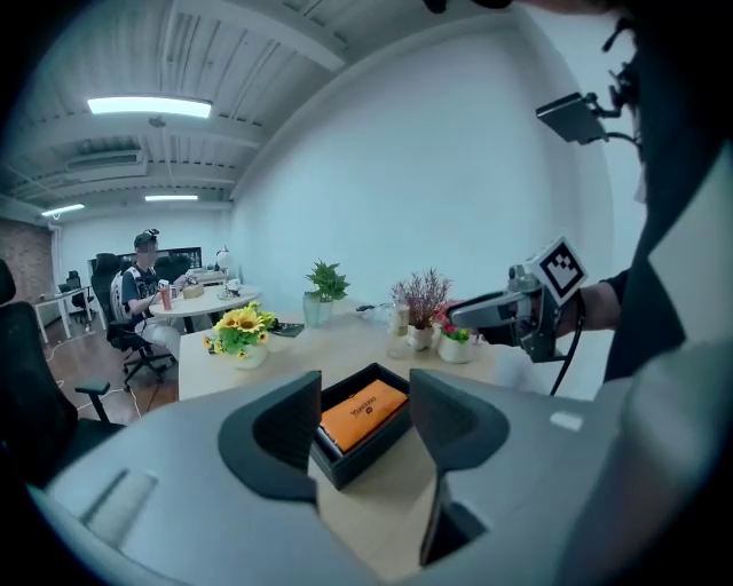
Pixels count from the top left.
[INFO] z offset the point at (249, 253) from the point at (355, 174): 5.6 feet
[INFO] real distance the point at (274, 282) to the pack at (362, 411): 7.6 feet
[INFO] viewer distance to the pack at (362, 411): 0.8 feet
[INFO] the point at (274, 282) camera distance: 7.2 feet
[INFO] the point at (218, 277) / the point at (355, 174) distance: 9.5 feet
